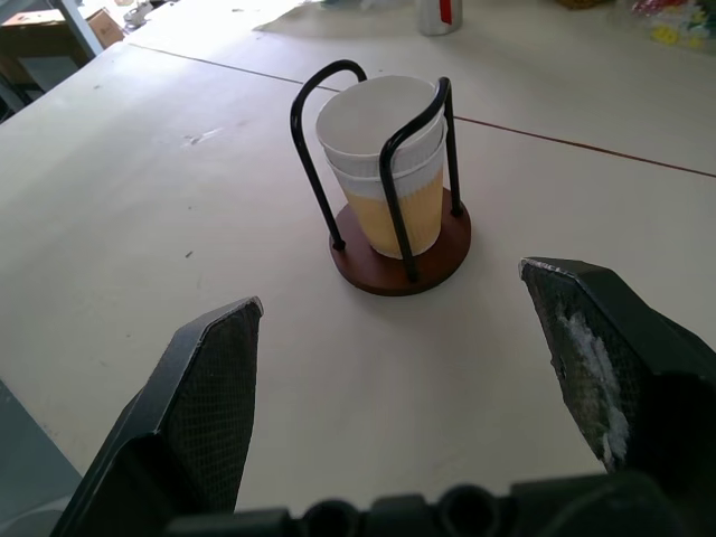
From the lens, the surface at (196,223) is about 37.0cm away.
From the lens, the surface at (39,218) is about 43.9cm away.
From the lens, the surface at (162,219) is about 38.4cm away.
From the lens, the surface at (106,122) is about 52.8cm away.
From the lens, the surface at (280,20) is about 57.8cm away.
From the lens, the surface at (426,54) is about 45.6cm away.
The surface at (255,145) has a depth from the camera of 42.4cm.
